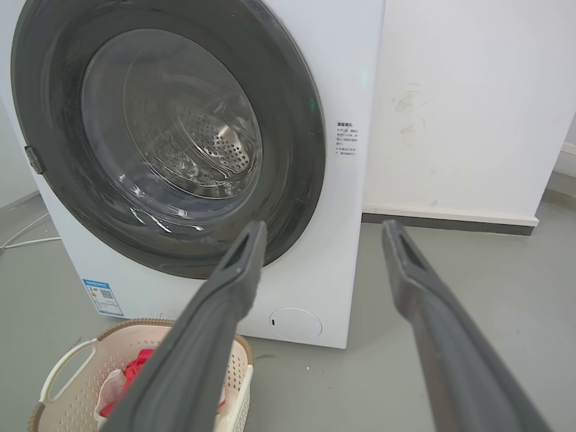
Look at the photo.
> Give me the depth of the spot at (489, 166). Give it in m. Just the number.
0.945
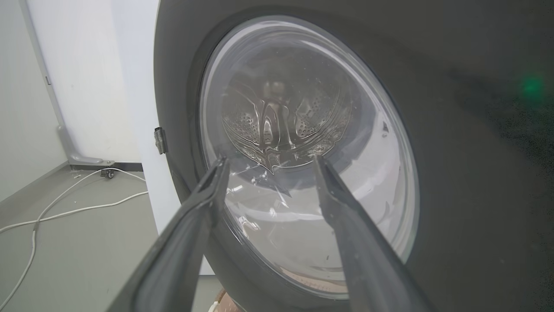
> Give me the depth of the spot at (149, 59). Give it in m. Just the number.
0.342
